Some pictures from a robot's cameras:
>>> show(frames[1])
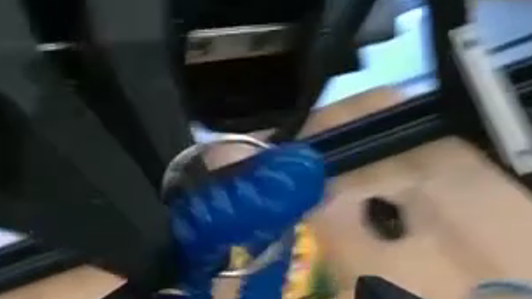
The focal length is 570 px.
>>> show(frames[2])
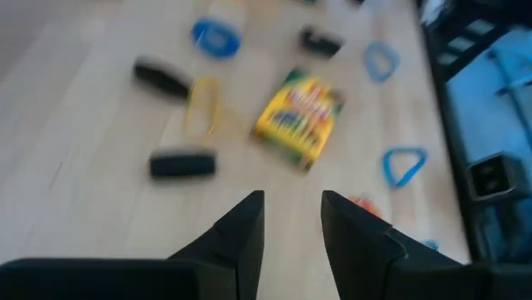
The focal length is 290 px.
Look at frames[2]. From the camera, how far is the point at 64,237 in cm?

About 20.2 cm.

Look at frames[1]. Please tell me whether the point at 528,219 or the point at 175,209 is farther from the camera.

The point at 528,219.

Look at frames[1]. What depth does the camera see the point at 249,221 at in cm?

About 8.3 cm.

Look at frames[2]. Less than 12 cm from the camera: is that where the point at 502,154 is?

No.

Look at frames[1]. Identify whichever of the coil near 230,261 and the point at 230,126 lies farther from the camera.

The point at 230,126.

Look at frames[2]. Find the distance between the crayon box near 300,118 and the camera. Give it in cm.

About 30.0 cm.

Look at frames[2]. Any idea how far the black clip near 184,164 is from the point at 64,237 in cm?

About 9.8 cm.

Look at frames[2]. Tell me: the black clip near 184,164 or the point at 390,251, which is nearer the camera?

The point at 390,251.

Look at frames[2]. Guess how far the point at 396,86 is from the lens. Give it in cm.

About 39.0 cm.

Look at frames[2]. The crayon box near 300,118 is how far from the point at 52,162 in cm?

About 22.3 cm.

